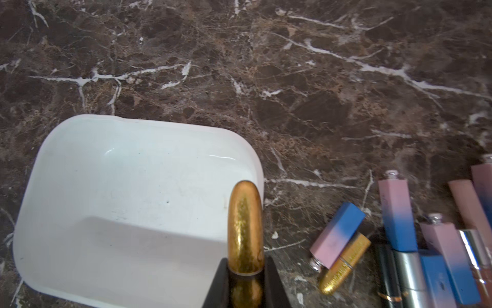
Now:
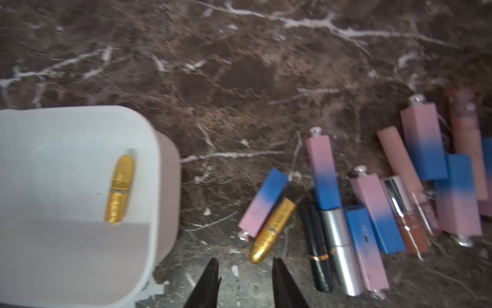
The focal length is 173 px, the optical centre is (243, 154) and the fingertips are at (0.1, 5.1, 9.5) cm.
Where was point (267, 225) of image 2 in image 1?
[342, 259]
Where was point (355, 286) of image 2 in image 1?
out of view
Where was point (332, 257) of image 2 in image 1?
[405, 300]
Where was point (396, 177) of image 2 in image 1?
[473, 230]
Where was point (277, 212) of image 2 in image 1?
[352, 247]
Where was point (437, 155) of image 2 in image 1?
out of view
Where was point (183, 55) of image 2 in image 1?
[261, 81]
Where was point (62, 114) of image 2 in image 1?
[165, 128]
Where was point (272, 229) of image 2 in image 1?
[346, 263]
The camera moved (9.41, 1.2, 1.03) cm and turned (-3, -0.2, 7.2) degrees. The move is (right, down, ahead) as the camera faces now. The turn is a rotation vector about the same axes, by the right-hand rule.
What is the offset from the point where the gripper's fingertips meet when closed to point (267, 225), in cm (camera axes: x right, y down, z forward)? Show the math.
Match in image 1: (342, 259)
Lens distortion: small
Corrected for the turn = (342, 259) rotated by (3, 0.2, -7.2) degrees = (352, 234)
Disparity in x = 352 - 267 = 85 px
Pixels from centre = 352 - 243 = 109 px
Depth = (focal length · move right - pixels from centre · move ahead) / disparity = (173 · 9.41 - 109 · 1.03) / 85 = (1627.93 - 112.27) / 85 = 1515.66 / 85 = 17.8 cm
Right of the camera ≈ 2.5 cm
Down from the camera ≈ 6.9 cm
From the fingertips = (right, down, depth) - fingertips = (2.5, 6.9, 17.8) - (0.1, 5.1, 9.5) = (2.4, 1.8, 8.3) cm
If I closed now, would that point be between the fingertips? no
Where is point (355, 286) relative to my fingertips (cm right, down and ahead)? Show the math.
Match in image 1: out of view, so can't triangulate
Depth by eye ≈ 16.2 cm
Right of the camera ≈ 10.5 cm
Down from the camera ≈ 11.5 cm
From the fingertips = (right, down, depth) - fingertips = (10.5, 11.5, 16.2) - (0.1, 5.1, 9.5) = (10.4, 6.4, 6.7) cm
If I closed now, would that point be between the fingertips? no
